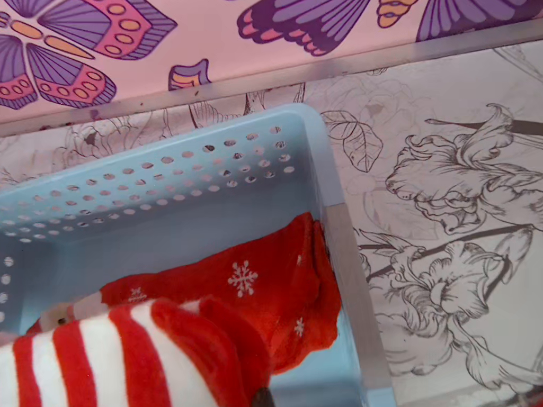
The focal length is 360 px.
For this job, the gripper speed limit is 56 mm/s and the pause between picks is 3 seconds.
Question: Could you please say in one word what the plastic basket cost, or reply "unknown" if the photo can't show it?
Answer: Unknown

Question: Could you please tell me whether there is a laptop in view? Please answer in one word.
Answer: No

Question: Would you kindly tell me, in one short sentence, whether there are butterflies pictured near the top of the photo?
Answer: Yes, there are butterflies pictured near the top.

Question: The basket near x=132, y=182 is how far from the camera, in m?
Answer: Approximately 0.253 m.

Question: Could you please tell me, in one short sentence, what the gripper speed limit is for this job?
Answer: The gripper speed limit is 56 mm/s.

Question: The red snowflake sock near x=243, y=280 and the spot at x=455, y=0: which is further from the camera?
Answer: The spot at x=455, y=0.

